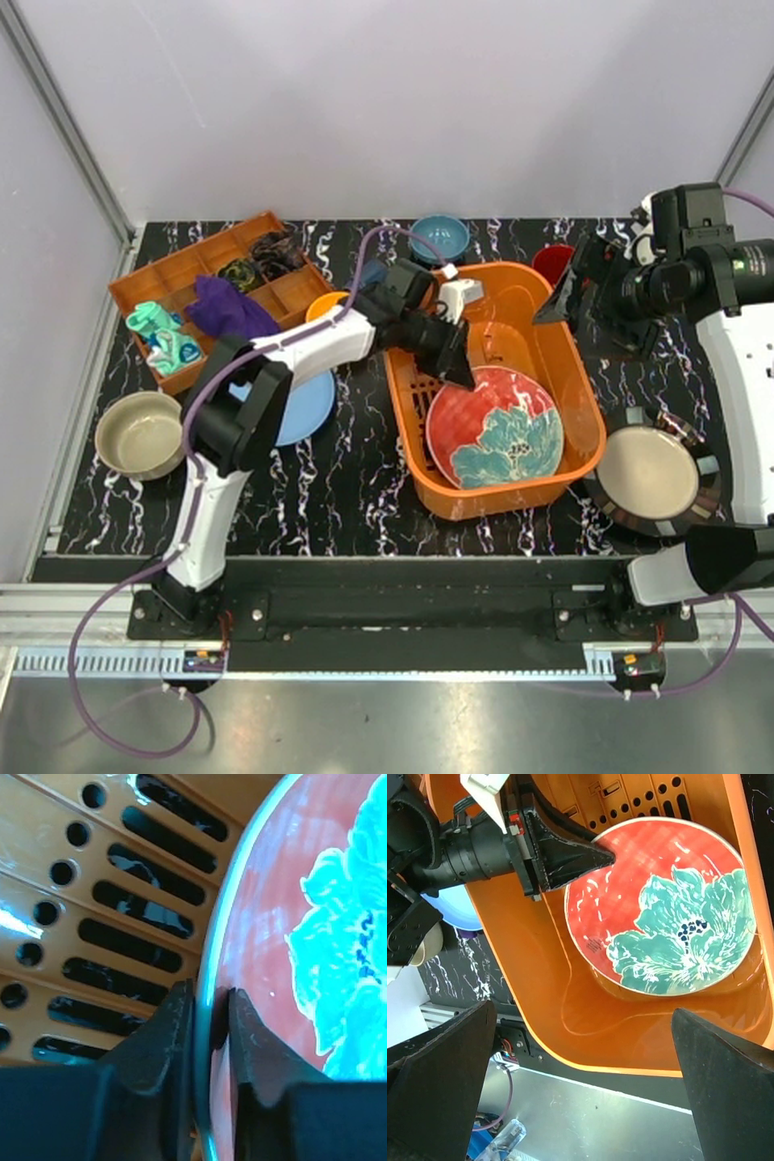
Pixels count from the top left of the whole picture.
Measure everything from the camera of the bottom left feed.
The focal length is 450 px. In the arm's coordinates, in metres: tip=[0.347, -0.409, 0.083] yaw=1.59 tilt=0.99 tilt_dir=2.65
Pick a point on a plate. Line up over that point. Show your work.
Plate: at (357, 912)
Spot straight below the gripper: (143, 979)
Error right in the image ≈ 0.111 m
Error up in the image ≈ 0.031 m
Image right, in the arm's axes = (cos(yaw), sin(yaw)) = (cos(1.59), sin(1.59)) = (-0.019, 1.000)
Image up, in the arm's axes = (-sin(yaw), cos(yaw)) = (-1.000, -0.019)
Move = error right × image right + error up × image up = 0.111 × (-0.019, 1.000) + 0.031 × (-1.000, -0.019) = (-0.033, 0.110) m
Target = tip + move = (0.347, -0.409) + (-0.033, 0.110) = (0.314, -0.299) m
Length of the move = √((-0.033)² + 0.110²) = 0.115 m
Already lined up (within 0.02 m)? 0.115 ≥ 0.02, so no
